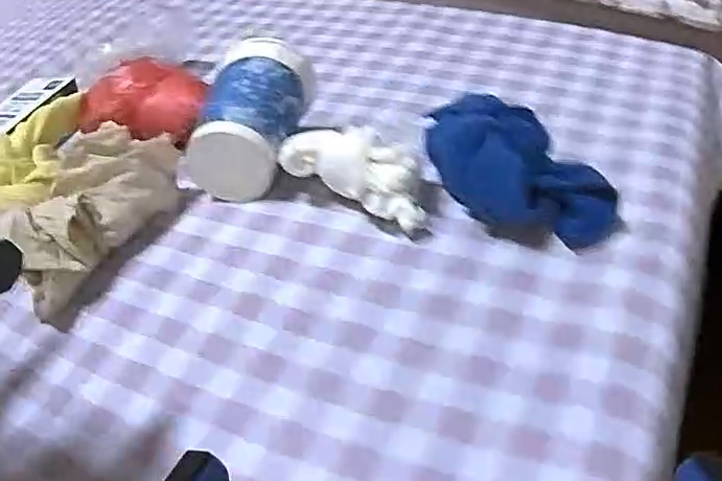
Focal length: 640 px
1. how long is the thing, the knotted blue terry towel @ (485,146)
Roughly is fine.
109 millimeters
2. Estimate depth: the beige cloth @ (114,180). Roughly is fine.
313 millimeters
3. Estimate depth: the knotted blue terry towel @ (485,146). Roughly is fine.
315 millimeters
